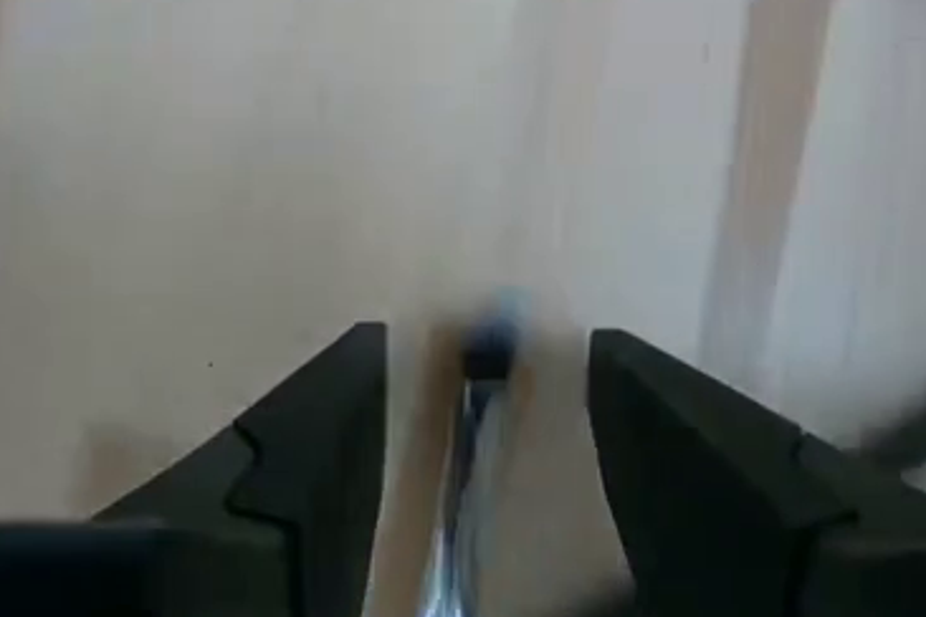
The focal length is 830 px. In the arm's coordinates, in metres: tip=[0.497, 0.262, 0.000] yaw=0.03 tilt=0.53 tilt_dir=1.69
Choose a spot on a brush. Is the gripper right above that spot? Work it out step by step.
Brush: at (464, 504)
Spot straight below the gripper: (491, 358)
Gap right in the picture ~ -0.004 m
Gap up in the picture ~ -0.019 m
Picture right, in the arm's axes = (cos(yaw), sin(yaw)) = (cos(0.03), sin(0.03)) = (1.000, 0.030)
Picture up, in the arm's axes = (-sin(yaw), cos(yaw)) = (-0.030, 1.000)
Move = gap right * picture right + gap up * picture up = -0.004 * (1.000, 0.030) + (-0.019) * (-0.030, 1.000) = (-0.003, -0.019) m
Goal = tip + move = (0.497, 0.262) + (-0.003, -0.019) = (0.494, 0.243) m
Length of the move = sqrt((-0.003)**2 + (-0.019)**2) = 0.019 m
Lined up (within 0.02 m)? 0.019 < 0.02, so yes
